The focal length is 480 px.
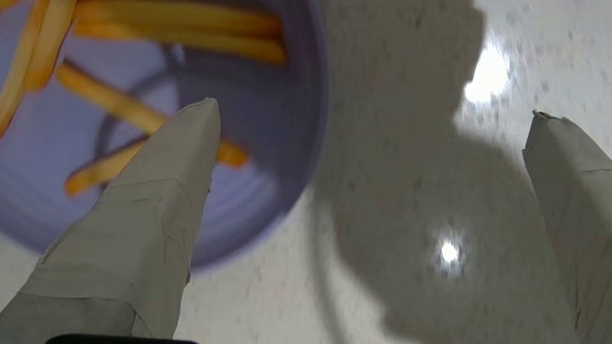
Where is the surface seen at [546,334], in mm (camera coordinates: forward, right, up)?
(242, 125, -85)

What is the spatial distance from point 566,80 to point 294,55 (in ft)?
0.38

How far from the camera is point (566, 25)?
0.601 feet

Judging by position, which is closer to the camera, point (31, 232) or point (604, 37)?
point (604, 37)

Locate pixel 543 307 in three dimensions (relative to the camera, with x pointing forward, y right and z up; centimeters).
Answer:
(23.6, 12.1, -6.9)

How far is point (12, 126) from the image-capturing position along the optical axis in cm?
23.5

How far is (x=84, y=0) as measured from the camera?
0.21 m

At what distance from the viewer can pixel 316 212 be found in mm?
238

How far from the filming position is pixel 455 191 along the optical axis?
8.67 inches

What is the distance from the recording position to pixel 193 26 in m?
0.20

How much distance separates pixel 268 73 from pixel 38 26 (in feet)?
0.34

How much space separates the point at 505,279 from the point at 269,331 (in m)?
0.13

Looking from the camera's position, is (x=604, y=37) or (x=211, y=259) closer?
(x=604, y=37)

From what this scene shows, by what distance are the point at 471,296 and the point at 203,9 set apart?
0.19 m

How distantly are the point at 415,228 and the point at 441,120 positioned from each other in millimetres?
57

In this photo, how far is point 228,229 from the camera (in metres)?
0.23

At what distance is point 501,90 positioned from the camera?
0.20 metres

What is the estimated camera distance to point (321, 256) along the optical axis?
0.25m

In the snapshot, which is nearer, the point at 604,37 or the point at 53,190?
the point at 604,37

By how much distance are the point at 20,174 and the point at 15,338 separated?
202mm

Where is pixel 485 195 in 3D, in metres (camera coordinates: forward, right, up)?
(0.218, 0.084, -0.011)
